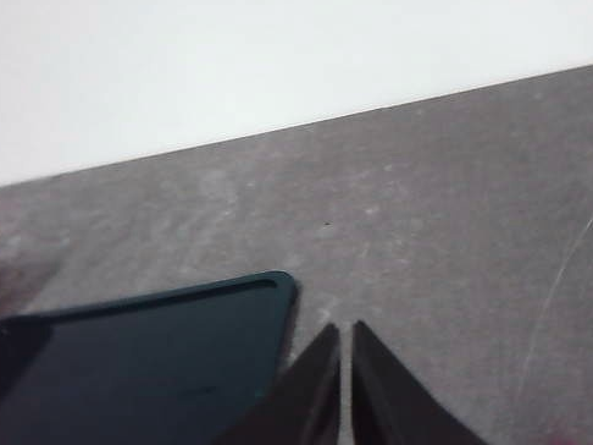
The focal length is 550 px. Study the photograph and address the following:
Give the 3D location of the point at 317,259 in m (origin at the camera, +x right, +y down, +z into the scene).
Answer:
(0.017, 0.029, 0.432)

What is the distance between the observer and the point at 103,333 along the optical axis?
42.5 centimetres

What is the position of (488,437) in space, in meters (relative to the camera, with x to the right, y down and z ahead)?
(0.090, 0.100, 0.254)

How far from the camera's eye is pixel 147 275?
0.488 meters

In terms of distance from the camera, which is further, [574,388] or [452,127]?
[452,127]

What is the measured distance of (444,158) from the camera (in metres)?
0.527

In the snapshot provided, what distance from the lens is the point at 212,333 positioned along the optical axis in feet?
1.256

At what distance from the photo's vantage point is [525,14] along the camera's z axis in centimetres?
61.3

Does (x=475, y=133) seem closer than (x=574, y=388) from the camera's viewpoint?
No

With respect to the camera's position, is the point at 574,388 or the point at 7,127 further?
the point at 7,127

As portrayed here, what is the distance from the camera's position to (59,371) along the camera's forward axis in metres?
0.398

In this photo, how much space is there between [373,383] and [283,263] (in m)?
0.349

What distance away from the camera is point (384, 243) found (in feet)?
1.393

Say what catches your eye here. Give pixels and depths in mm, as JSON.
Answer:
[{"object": "dark rectangle", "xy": [127, 382], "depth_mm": 364}]

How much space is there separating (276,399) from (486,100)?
1.999ft

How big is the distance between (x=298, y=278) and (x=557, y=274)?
182 millimetres

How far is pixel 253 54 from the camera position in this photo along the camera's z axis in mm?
685

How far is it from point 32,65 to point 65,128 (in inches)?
3.48
